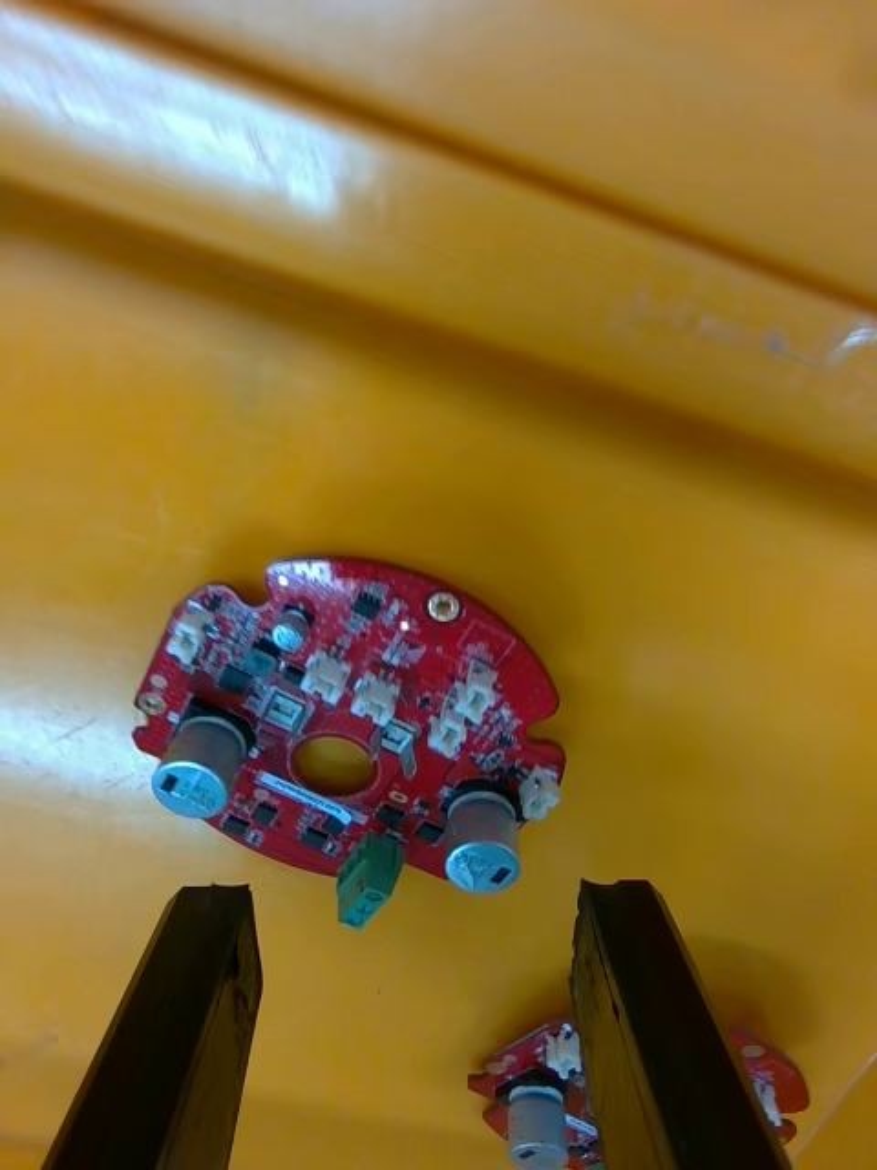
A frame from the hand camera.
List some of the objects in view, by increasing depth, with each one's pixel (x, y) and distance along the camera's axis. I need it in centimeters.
red circuit board: [369, 653]; 14.7 cm
red circuit board: [525, 1055]; 19.7 cm

